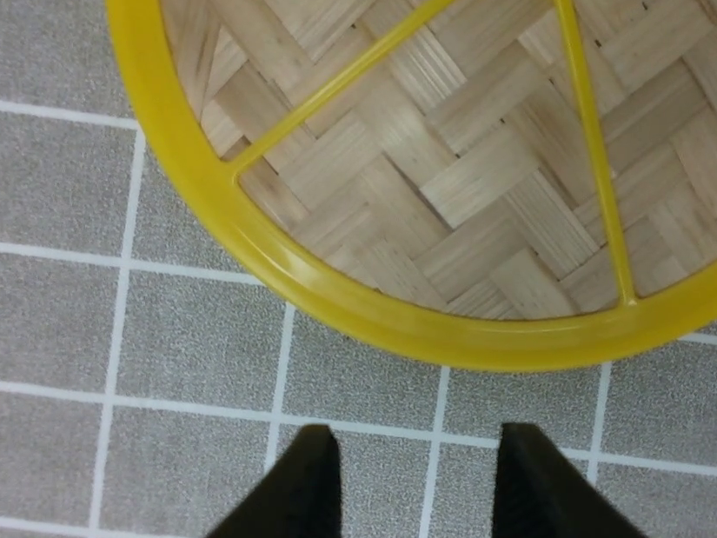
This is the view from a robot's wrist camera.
Report the point-to-point distance between the spot at pixel [666, 328] and the spot at pixel [458, 343].
(A) 9.2 cm (B) 24.5 cm (C) 15.0 cm (D) 5.6 cm
=> D
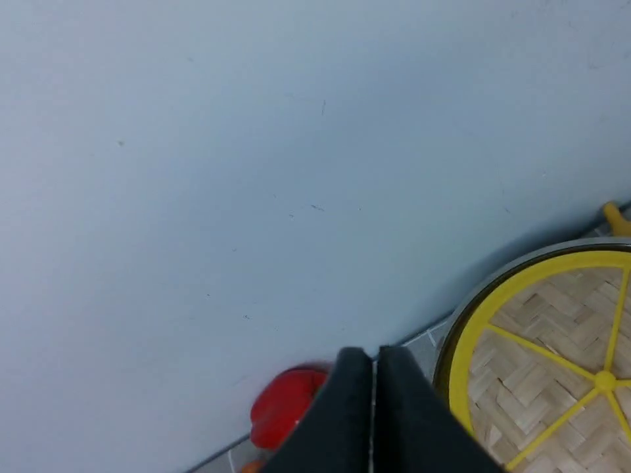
Report the point-to-point distance between the spot at pixel [234, 444] and the spot at pixel [453, 449].
(A) 57.7 cm (B) 27.4 cm (C) 121.2 cm (D) 254.7 cm
=> A
